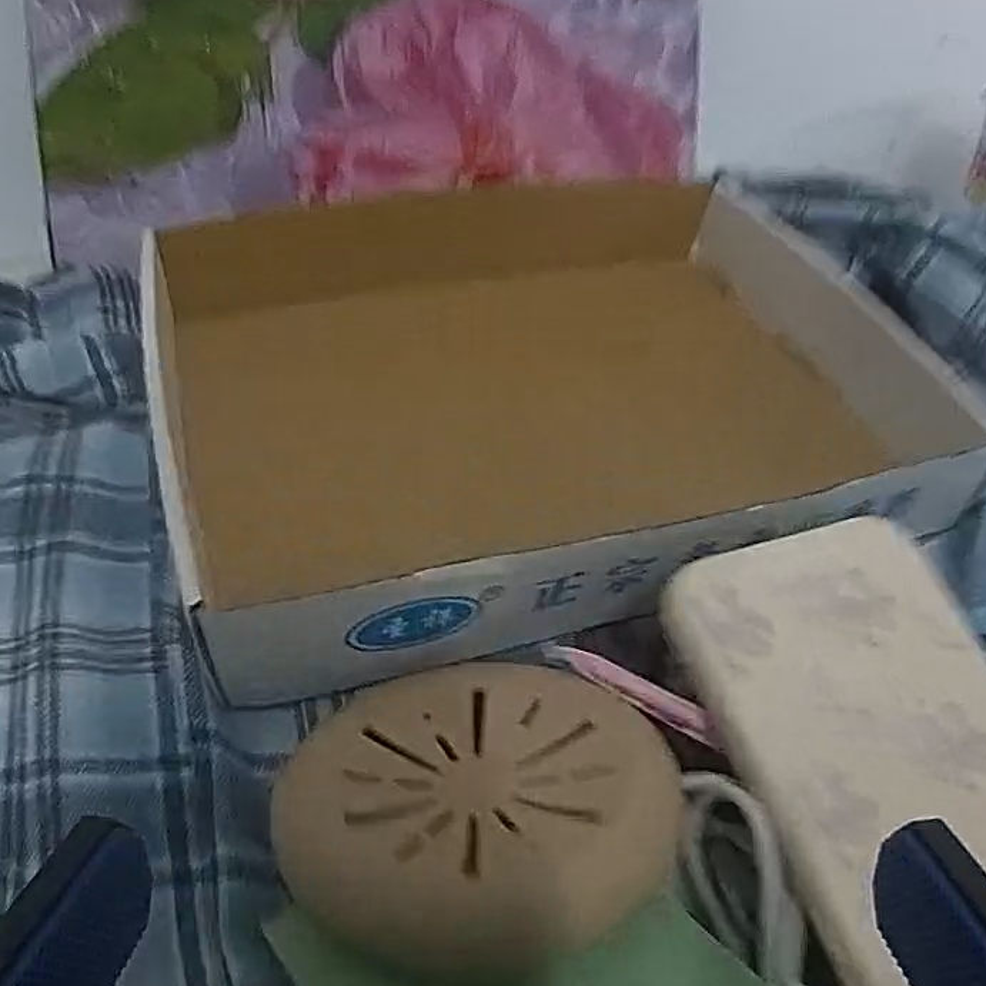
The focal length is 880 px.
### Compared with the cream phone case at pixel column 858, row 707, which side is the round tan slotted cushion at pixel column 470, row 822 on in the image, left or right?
left

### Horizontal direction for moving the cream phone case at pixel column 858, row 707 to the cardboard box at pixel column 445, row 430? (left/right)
left

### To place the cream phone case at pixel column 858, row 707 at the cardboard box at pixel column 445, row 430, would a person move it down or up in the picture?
up

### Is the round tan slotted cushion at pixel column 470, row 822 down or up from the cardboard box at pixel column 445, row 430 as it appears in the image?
down

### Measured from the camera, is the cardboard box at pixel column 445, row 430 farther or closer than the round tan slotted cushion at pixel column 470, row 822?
farther

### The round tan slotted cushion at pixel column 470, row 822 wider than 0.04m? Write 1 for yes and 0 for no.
1

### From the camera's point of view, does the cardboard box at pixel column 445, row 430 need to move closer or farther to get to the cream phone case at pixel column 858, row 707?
closer

